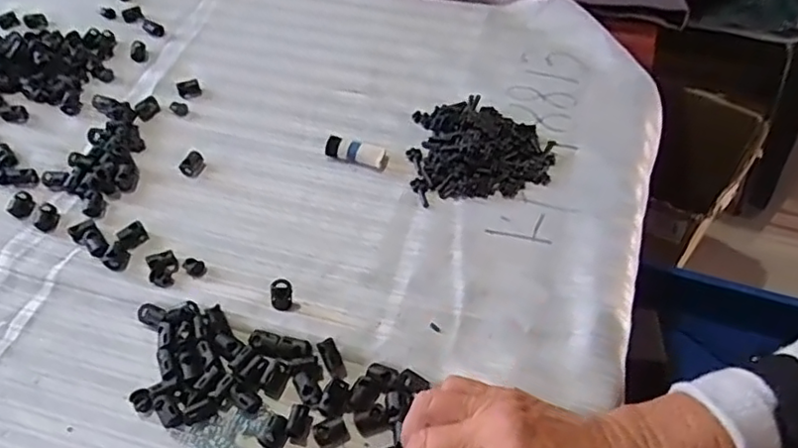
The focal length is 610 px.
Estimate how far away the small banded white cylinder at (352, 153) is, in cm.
49.8
